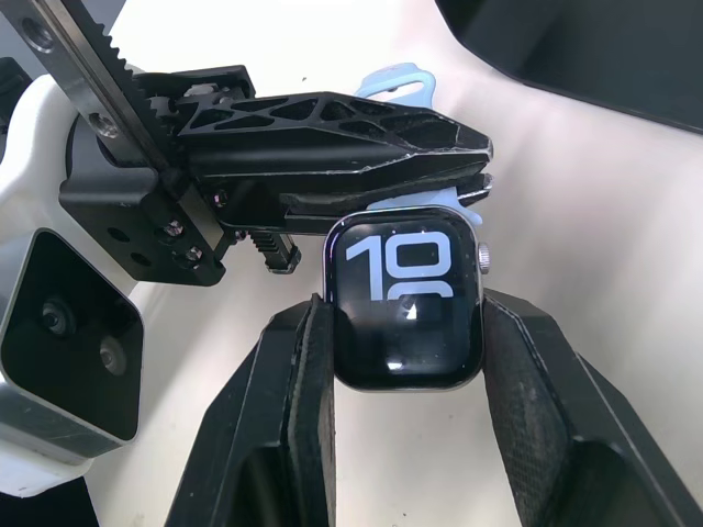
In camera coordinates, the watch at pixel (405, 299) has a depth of 4 in.
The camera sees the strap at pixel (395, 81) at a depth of 5 in.
